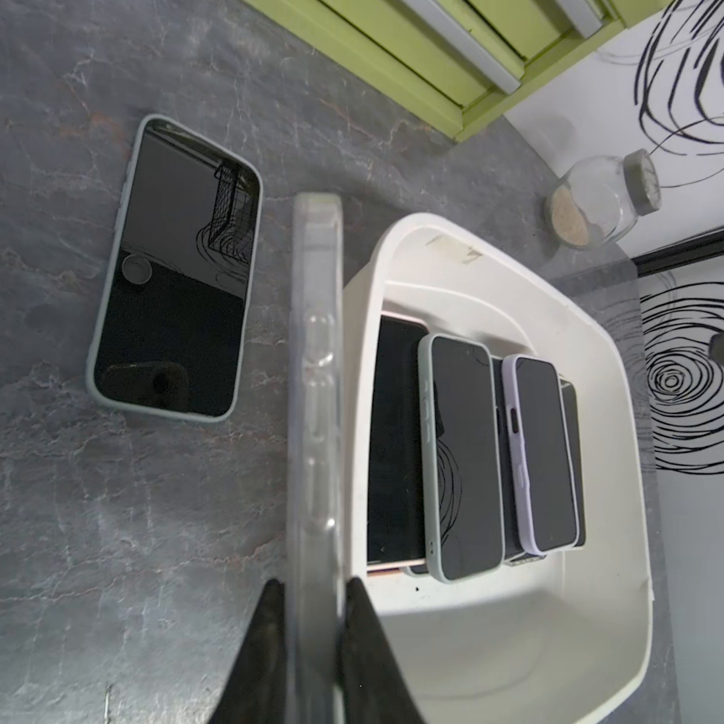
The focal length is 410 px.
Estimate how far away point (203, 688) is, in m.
0.20
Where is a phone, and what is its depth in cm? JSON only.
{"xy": [165, 360], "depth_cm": 20.4}
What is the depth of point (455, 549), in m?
0.25
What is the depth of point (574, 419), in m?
0.40
